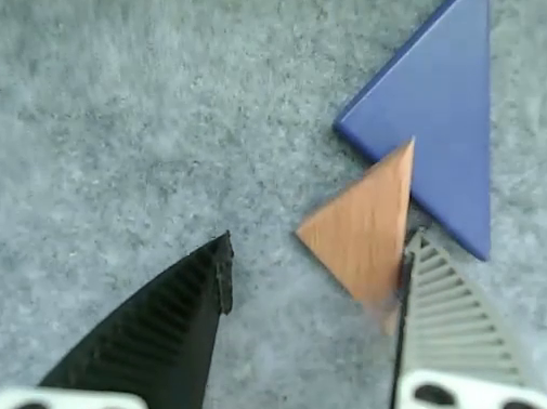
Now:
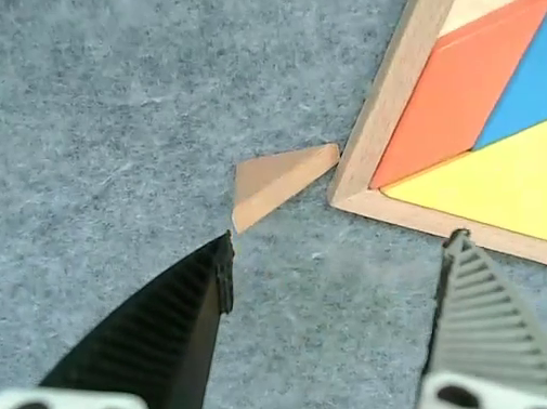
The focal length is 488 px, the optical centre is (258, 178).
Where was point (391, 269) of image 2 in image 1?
out of view
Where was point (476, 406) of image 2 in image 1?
on the gripper
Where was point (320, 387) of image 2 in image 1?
out of view
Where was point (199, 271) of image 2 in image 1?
on the gripper
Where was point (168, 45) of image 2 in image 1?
out of view
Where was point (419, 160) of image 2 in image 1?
out of view
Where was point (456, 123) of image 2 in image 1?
out of view
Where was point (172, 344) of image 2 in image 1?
on the gripper
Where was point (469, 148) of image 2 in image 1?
out of view
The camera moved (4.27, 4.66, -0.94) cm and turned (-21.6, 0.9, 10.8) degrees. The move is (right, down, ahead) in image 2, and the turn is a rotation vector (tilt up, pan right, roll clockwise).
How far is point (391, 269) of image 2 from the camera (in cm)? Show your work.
Match in image 1: out of view, so can't triangulate
Depth ~ 18.9 cm
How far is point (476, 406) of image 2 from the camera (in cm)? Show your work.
Match in image 1: it moves with the camera, so can't triangulate
Depth ~ 7.2 cm
